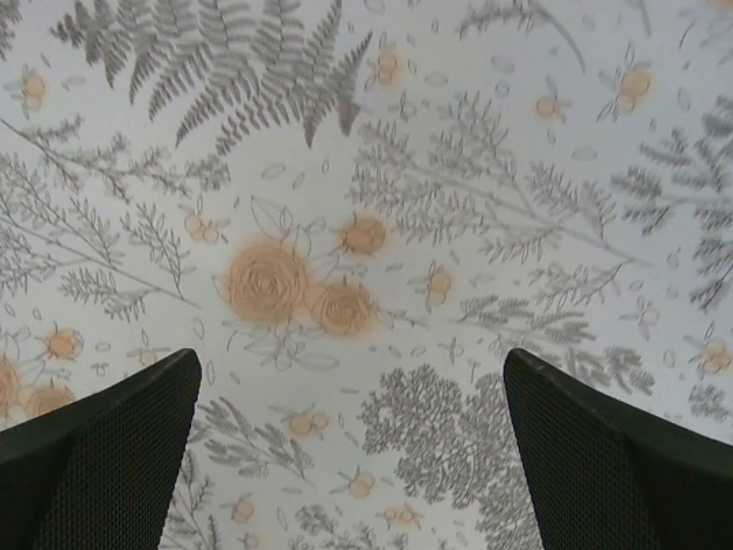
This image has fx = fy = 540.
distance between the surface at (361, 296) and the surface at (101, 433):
190 millimetres
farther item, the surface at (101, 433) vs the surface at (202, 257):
The surface at (202, 257)
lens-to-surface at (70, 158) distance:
272 millimetres
